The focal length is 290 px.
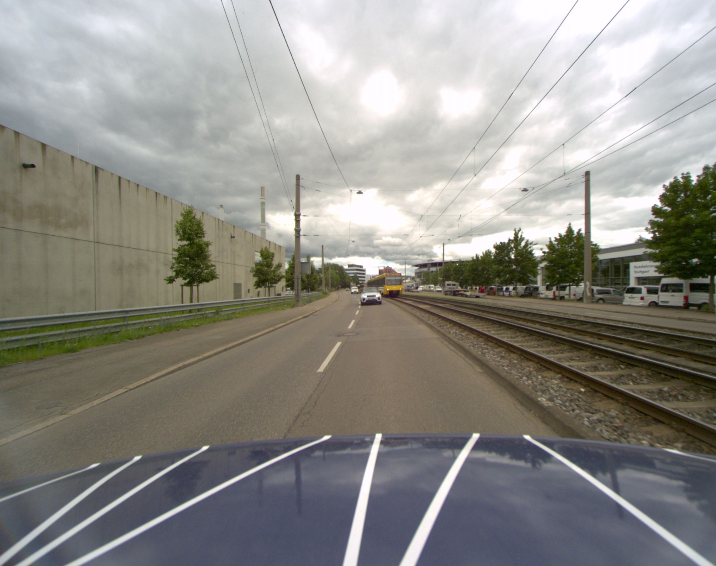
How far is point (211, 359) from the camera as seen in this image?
7459 millimetres

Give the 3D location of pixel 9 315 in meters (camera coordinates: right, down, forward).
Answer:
(-12.54, 1.21, 11.45)

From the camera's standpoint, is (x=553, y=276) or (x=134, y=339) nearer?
(x=134, y=339)

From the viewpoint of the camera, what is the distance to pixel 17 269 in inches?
462

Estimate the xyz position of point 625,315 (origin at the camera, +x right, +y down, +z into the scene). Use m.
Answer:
(14.88, 1.80, 14.81)

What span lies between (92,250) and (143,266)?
298 centimetres

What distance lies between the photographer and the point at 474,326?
35.8 feet

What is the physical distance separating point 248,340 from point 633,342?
11.7 meters

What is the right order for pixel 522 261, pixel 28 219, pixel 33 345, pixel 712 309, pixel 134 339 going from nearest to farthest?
pixel 33 345 < pixel 134 339 < pixel 28 219 < pixel 712 309 < pixel 522 261

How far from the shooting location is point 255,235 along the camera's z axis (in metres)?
32.7

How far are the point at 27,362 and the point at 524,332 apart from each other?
12646 millimetres

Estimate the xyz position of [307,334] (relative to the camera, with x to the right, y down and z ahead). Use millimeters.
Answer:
(-1876, 1982, 11050)

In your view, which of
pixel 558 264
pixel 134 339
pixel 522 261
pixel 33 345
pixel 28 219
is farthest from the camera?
pixel 522 261

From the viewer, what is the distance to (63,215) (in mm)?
13384

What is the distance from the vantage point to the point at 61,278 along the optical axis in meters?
13.2

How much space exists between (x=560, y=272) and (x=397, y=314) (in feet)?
72.5

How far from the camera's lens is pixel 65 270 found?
1337 centimetres

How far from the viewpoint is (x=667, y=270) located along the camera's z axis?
55.9 feet

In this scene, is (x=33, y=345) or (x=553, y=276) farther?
(x=553, y=276)

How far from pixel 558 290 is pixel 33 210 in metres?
41.0

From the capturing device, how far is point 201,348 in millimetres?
8599

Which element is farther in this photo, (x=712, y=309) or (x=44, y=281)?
(x=712, y=309)

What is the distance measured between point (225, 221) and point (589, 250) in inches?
1221
